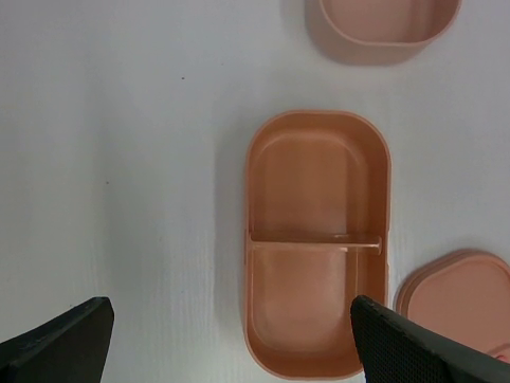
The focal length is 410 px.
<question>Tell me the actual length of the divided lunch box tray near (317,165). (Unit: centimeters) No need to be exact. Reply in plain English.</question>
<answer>Estimated 19 centimetres.</answer>
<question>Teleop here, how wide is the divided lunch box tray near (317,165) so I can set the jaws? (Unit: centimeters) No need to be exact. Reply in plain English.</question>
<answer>I'd say 10 centimetres.</answer>
